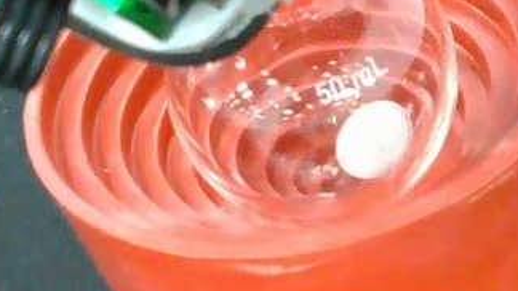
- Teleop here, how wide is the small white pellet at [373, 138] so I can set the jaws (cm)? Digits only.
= 1.1
